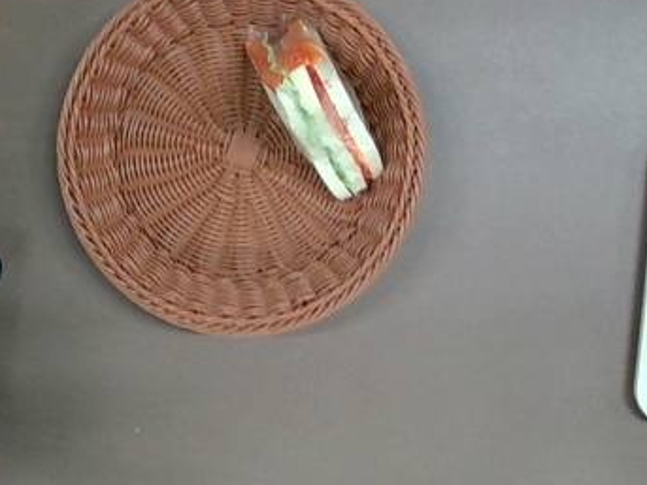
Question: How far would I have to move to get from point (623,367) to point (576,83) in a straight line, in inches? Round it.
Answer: 10 in

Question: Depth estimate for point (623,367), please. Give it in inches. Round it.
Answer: 26 in

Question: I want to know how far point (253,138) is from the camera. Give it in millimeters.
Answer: 612 mm

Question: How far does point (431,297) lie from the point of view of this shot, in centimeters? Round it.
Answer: 65 cm

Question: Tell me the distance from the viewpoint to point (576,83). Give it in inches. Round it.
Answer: 25 in

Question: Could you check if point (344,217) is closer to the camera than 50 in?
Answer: yes

